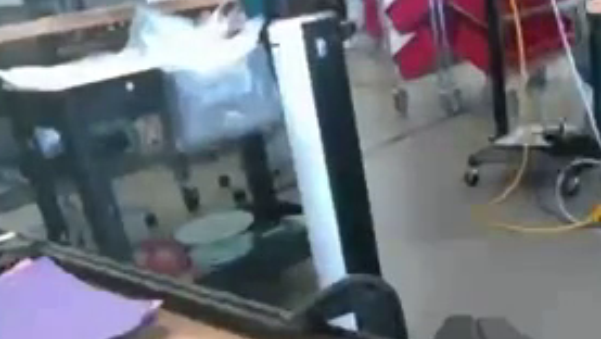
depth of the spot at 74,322 0.58 m
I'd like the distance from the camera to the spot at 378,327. 0.49 m
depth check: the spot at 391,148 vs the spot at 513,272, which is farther the spot at 391,148
